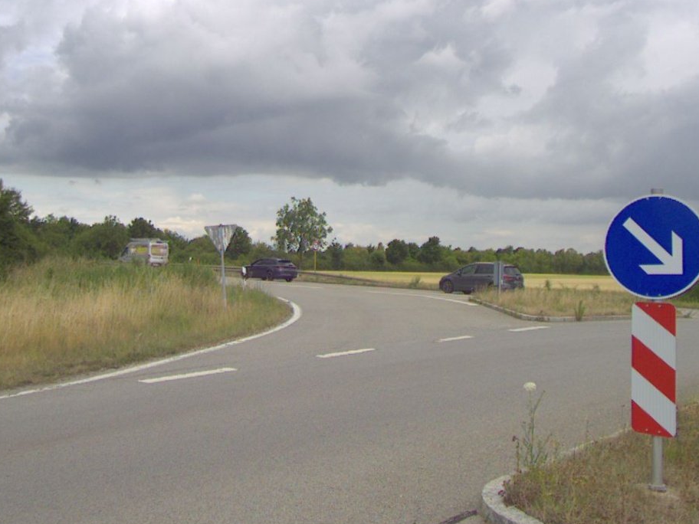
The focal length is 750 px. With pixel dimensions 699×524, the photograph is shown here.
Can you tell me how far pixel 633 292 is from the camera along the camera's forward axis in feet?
15.8

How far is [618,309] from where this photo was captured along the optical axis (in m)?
4.98

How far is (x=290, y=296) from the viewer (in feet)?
77.8

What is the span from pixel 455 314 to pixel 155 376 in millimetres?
10634

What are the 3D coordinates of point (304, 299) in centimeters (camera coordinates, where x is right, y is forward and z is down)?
(-140, 2288, 109)

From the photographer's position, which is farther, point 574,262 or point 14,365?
point 14,365

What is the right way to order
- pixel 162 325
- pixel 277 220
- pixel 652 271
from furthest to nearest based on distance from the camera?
pixel 277 220
pixel 162 325
pixel 652 271

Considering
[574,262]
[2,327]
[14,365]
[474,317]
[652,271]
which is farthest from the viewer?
[474,317]

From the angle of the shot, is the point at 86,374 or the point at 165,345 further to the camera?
the point at 165,345

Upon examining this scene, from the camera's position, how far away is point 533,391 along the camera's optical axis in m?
8.43

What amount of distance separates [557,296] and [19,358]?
1480cm

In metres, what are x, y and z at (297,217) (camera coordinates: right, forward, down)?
(-4.41, 62.11, -3.46)

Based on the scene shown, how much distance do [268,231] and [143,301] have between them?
46.7 meters

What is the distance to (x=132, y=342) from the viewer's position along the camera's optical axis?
12.1 metres

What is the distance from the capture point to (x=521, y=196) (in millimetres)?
4893

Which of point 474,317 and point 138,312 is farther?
point 474,317

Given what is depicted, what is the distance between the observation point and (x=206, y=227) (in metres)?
18.8

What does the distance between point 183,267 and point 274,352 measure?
14424 mm

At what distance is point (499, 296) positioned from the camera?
72.2 feet

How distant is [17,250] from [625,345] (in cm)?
3624

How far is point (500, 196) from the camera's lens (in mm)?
4934

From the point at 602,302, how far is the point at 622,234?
0.46 m

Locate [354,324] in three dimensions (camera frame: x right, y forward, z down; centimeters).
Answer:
(7, 1572, 123)
